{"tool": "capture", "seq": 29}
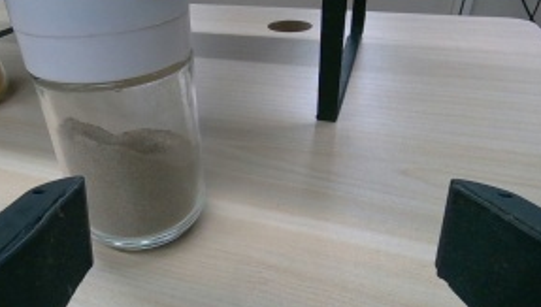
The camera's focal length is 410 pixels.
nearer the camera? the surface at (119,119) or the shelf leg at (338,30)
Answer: the surface at (119,119)
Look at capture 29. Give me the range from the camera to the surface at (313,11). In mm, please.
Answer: ~673 millimeters
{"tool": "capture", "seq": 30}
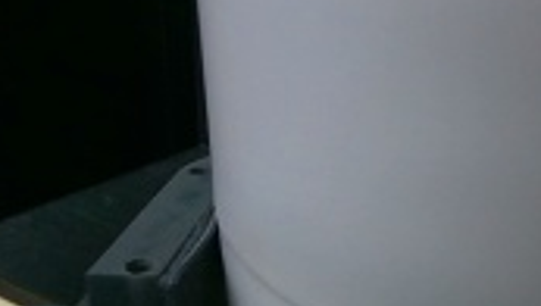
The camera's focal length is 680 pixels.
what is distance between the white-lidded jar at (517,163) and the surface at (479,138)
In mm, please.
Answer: ~4 millimeters
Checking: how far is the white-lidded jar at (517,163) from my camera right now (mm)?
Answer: ~50 millimeters
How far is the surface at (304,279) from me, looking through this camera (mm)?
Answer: ~65 millimeters
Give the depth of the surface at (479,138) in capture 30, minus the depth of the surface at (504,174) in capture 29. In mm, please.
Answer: -247 millimeters
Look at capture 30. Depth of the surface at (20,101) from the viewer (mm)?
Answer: ~1334 millimeters
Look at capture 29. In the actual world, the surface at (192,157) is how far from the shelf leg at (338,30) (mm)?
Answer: ~161 millimeters
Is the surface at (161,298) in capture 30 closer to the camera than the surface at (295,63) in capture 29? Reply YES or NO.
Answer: YES
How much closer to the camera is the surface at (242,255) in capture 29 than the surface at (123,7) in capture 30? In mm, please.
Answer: 1271 millimeters
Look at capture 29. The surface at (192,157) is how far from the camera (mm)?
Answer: ~216 millimeters
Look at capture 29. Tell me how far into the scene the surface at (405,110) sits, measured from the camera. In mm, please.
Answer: ~379 millimeters
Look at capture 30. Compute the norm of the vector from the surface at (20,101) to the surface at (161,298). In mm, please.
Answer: ~1337 millimeters
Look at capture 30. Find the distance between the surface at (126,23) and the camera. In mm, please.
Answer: ~1501 millimeters
